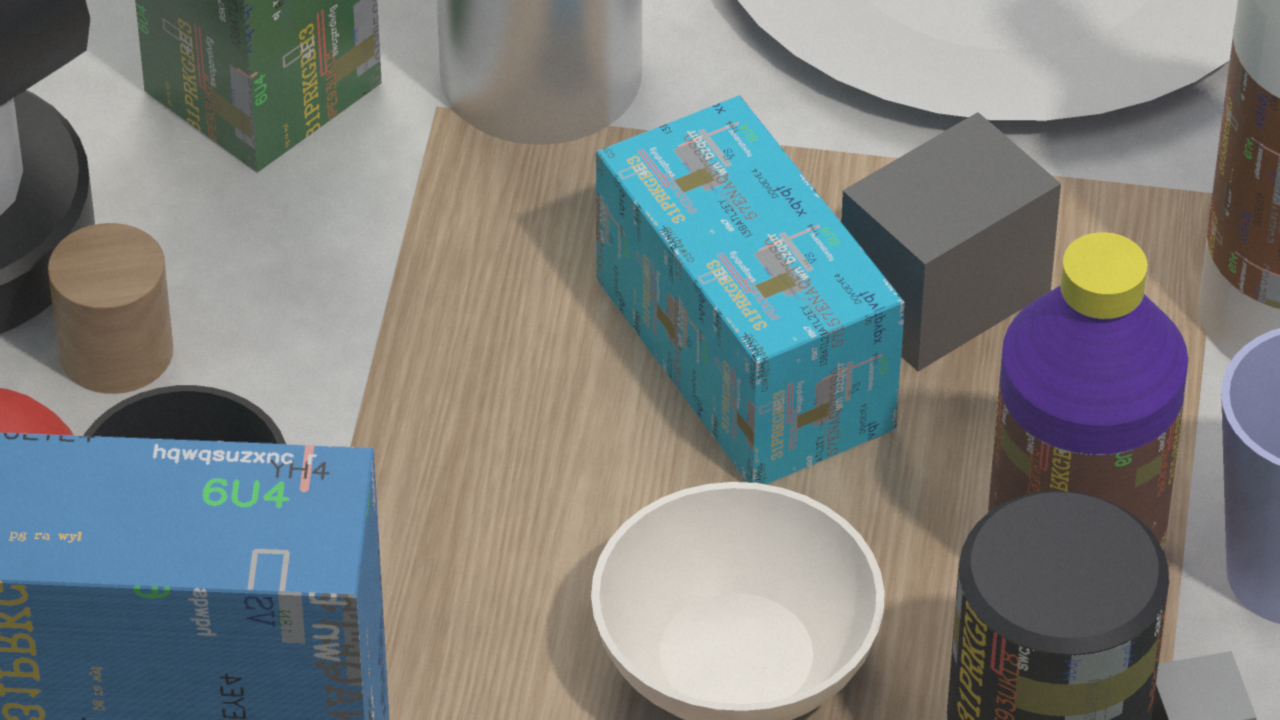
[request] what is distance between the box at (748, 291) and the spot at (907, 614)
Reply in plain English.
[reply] Approximately 0.14 meters.
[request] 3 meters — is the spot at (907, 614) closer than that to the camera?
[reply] Yes
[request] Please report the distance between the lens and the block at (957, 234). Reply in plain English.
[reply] Close to 1.90 meters.
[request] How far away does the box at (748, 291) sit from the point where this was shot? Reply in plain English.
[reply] Its depth is about 1.86 meters.
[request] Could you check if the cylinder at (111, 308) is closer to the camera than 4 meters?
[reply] Yes
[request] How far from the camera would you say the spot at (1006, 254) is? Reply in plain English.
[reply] That's 1.92 meters.
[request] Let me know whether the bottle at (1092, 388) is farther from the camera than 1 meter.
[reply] Yes
